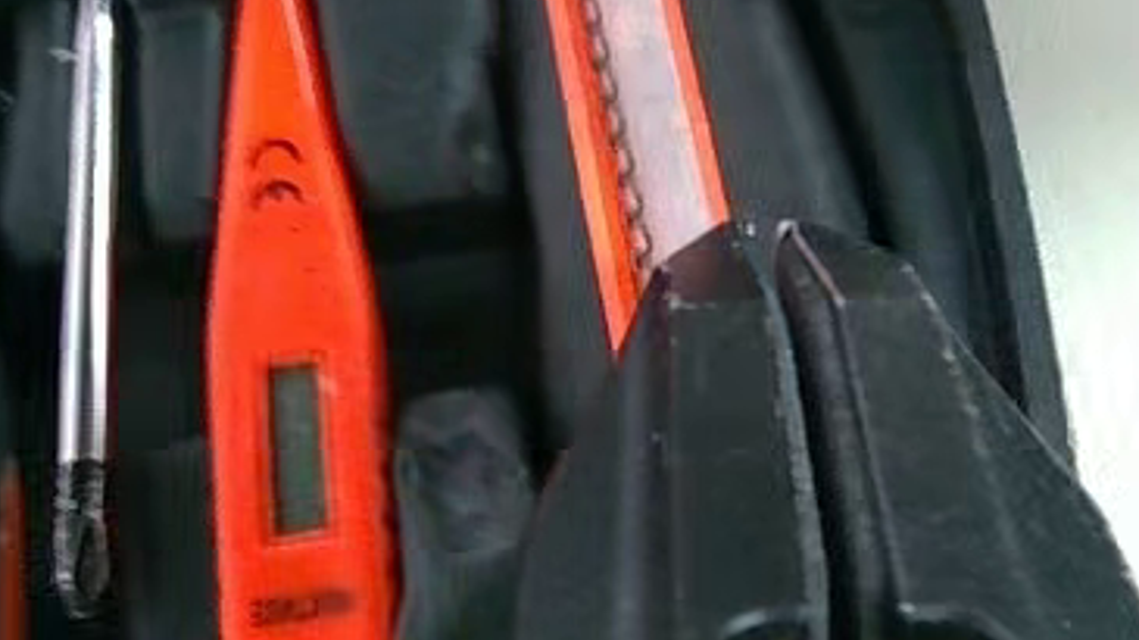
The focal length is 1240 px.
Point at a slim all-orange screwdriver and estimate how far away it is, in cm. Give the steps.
Pixel: (298, 485)
Endpoints: (211, 385), (385, 375)
Span in pixels = √((385 - 211)² + (385 - 375)²) = 174 px
Physical span ≈ 1.7 cm
Distance from the camera = focal length × physical span / span in pixels = 1240 × 1.7 / 174 = 12.1 cm
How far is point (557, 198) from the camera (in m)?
0.135
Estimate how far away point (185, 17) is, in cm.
13.8
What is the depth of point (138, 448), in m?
0.127
